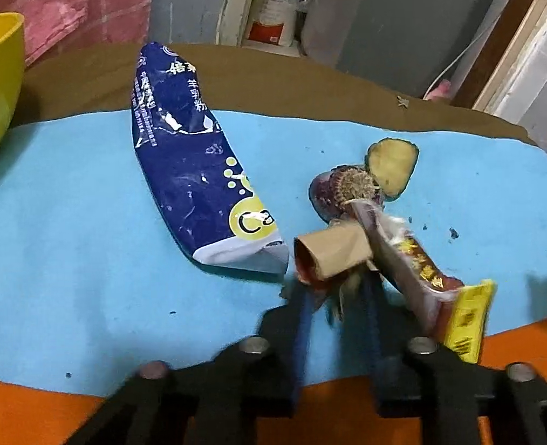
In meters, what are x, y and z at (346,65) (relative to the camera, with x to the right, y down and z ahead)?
(0.238, -0.542, 1.028)

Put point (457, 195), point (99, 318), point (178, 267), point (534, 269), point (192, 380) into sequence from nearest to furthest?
point (192, 380), point (99, 318), point (178, 267), point (534, 269), point (457, 195)

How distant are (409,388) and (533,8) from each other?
0.95 m

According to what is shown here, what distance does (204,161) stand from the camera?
0.15 metres

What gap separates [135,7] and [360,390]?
0.57m

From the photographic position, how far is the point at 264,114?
0.19 m

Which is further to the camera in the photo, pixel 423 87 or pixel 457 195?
pixel 423 87

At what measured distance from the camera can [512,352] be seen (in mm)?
120

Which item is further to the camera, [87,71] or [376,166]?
[87,71]

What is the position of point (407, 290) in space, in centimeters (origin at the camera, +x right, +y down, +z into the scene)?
(4.2, 2.3, 9.8)

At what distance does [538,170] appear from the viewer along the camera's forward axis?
20.0 cm

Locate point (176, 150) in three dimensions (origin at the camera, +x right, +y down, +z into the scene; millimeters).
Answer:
(-46, -32, 148)

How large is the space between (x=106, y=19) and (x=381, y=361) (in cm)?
54.2

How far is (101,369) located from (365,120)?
20.4 centimetres

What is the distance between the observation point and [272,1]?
4.136 ft

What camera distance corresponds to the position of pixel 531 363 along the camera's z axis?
0.12m

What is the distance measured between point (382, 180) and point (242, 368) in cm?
13.6

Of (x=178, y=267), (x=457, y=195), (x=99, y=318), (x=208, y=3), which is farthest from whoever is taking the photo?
(x=208, y=3)

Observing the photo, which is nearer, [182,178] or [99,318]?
[99,318]

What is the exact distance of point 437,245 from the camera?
0.545 feet

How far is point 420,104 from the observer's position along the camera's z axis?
9.15 inches

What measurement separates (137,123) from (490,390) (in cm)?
17.7

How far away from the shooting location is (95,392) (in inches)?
3.57
